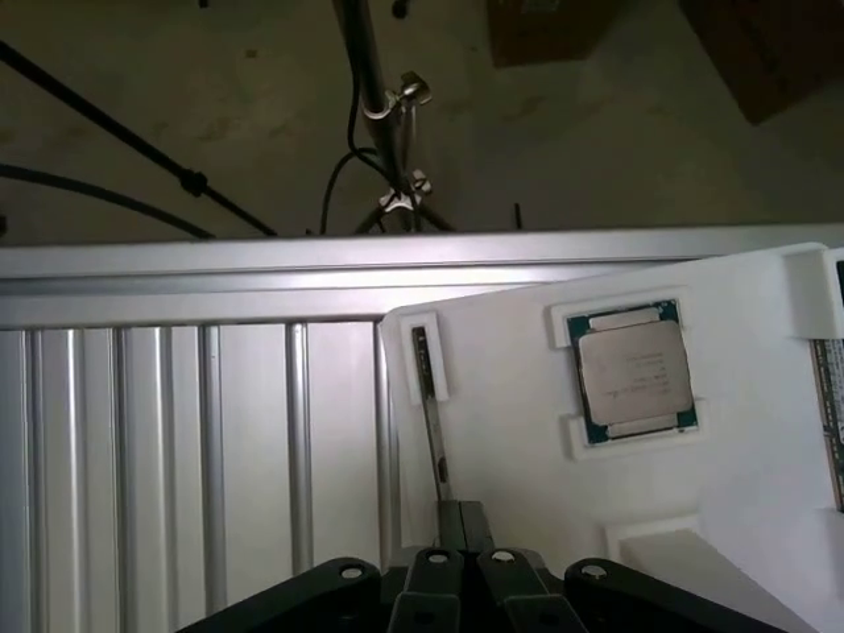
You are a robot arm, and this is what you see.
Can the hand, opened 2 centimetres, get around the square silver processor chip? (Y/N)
N
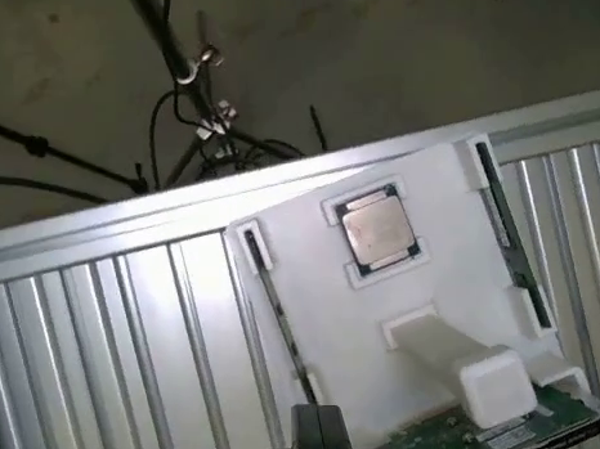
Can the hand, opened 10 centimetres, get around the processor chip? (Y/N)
Y
